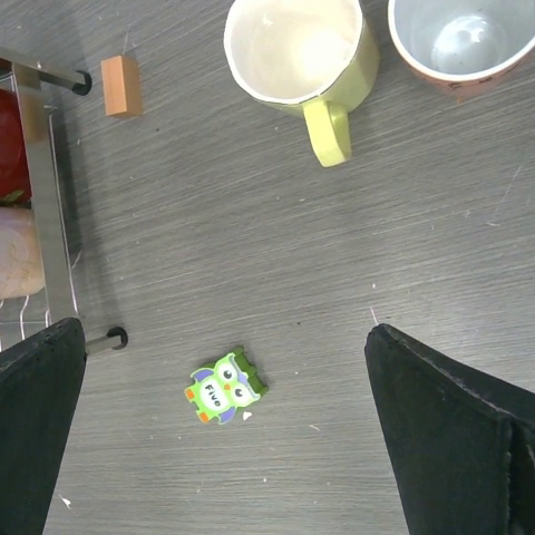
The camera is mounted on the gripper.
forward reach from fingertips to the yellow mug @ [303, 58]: 0.237 m.
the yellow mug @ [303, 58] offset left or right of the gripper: Right 0.051 m.
